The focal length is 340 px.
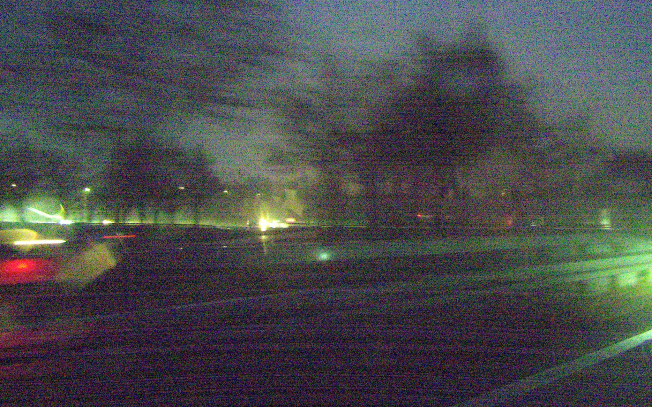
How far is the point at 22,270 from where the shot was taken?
29.1ft

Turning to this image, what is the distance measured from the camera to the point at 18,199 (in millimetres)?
46207

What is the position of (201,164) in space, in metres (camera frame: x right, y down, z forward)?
(-13.05, -3.93, 36.08)

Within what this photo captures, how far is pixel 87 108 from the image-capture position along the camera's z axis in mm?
8060

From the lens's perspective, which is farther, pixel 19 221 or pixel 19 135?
pixel 19 221

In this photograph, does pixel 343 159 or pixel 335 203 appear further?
pixel 335 203

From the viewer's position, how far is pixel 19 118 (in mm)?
7131

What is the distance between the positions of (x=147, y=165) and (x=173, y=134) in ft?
3.15

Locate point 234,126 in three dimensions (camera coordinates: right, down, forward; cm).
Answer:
(-247, -200, 925)

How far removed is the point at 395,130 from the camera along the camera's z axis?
1288 centimetres

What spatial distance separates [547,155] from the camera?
54.1 feet

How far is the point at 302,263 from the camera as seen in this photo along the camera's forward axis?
130 inches

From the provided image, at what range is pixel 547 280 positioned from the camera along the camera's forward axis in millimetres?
4984

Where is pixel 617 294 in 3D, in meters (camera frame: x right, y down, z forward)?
(5.51, 1.67, 6.48)

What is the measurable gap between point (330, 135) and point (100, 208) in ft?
29.1

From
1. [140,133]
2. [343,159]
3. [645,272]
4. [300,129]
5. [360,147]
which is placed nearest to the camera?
[140,133]

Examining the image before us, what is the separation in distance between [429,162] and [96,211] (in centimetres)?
932

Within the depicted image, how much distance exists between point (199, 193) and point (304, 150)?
29078mm

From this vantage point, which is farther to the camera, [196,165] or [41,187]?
[41,187]

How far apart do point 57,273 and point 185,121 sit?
5375 mm

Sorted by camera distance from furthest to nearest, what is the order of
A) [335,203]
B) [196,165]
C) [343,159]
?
[196,165], [335,203], [343,159]

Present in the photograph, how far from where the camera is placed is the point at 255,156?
54.3 ft

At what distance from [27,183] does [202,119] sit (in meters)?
55.0
